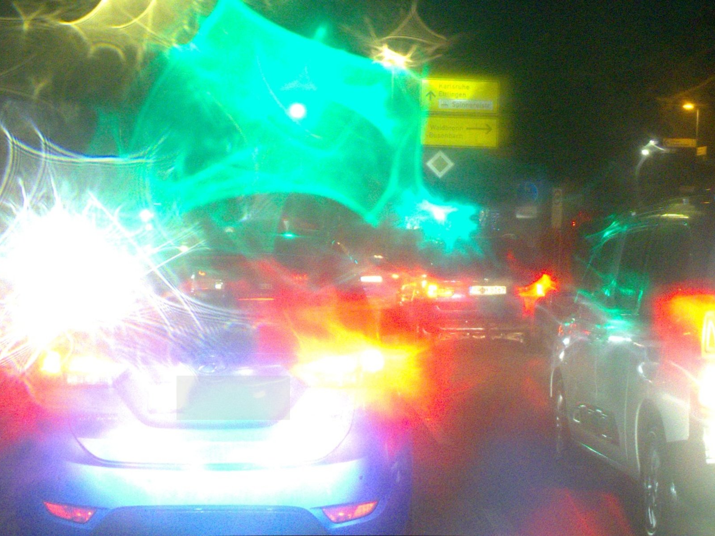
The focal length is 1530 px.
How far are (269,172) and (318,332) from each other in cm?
68

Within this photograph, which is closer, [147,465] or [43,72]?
[147,465]

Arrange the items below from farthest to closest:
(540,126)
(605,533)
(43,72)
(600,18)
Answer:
(600,18)
(540,126)
(43,72)
(605,533)

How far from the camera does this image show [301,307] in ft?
20.3

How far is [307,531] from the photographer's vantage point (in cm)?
609

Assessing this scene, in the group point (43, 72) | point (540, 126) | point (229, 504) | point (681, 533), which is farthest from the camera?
point (540, 126)

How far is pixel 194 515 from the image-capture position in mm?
6018

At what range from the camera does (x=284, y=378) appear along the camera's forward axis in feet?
20.2

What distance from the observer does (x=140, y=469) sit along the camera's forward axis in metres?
6.08

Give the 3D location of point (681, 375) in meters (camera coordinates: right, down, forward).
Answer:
(1.47, 0.49, 6.98)

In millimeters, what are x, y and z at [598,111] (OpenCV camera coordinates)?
(6765, -4352, 43064)

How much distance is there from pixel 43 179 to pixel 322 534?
11739mm

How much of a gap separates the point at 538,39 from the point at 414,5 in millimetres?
3620

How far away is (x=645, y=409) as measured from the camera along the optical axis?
7959 millimetres

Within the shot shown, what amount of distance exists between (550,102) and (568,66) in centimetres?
417

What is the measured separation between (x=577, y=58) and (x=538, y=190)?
550 cm

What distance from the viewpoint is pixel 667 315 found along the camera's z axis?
23.2 ft

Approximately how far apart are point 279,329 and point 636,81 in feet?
125

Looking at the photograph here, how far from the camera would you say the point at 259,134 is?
610 cm

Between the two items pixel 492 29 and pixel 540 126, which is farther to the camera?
pixel 492 29

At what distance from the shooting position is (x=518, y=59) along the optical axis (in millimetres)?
43314

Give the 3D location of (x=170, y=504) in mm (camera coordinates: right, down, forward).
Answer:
(-738, 929, 6035)

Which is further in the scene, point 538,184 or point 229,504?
point 538,184
